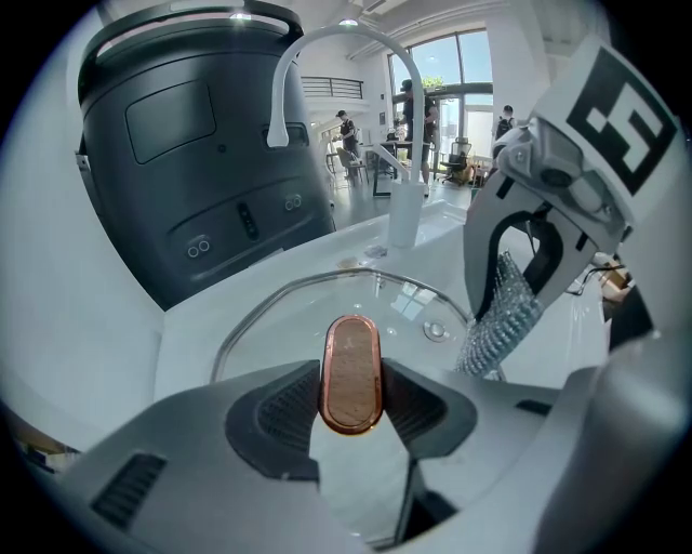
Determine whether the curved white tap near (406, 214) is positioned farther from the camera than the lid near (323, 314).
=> yes
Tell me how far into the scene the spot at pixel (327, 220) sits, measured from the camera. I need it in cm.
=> 48.9 cm
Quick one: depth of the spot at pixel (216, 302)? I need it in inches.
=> 8.3 in
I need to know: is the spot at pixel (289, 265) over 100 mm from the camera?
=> yes
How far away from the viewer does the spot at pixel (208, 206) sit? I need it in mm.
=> 243 mm
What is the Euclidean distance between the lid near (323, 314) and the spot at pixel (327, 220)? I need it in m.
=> 0.363 m
